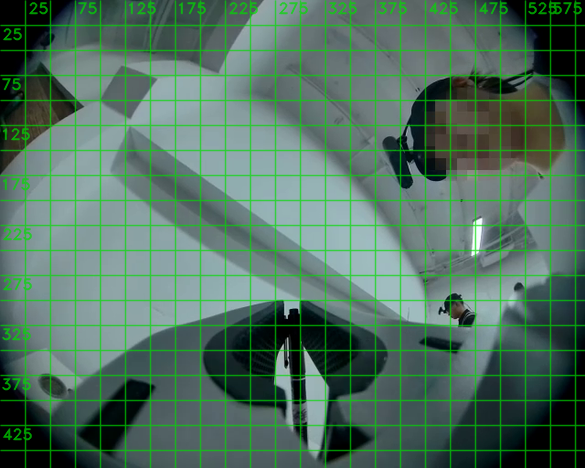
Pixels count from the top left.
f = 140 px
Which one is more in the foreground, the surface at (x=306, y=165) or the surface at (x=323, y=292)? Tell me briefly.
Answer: That's the surface at (x=323, y=292).
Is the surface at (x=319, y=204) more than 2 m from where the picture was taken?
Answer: No.
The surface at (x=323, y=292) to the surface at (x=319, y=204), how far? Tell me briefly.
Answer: roughly 0.532 m
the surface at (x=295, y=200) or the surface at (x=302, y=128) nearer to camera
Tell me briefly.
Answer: The surface at (x=295, y=200), it seems.
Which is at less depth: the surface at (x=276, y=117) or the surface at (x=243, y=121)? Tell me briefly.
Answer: The surface at (x=243, y=121), by the look of it.
